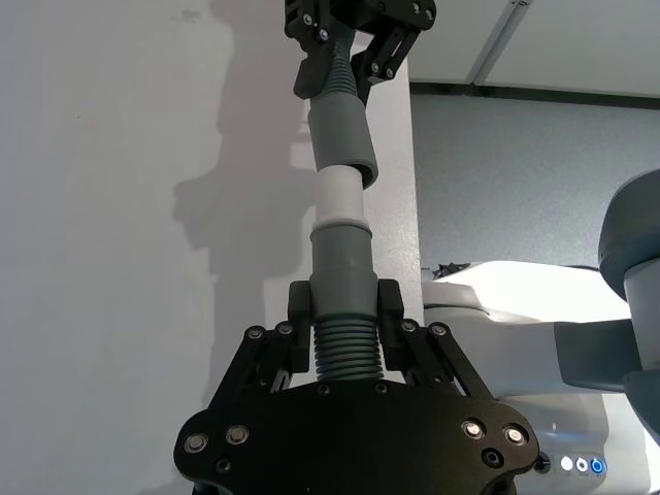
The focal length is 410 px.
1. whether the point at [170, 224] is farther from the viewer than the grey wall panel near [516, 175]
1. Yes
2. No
2. No
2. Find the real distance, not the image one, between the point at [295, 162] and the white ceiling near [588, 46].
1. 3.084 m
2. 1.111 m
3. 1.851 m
2. 1.111 m
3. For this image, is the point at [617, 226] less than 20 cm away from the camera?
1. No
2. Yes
1. No
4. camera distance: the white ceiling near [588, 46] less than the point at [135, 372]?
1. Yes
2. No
2. No
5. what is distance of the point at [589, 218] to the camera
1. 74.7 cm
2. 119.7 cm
2. 119.7 cm
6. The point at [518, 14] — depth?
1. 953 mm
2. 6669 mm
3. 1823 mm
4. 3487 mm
1. 953 mm
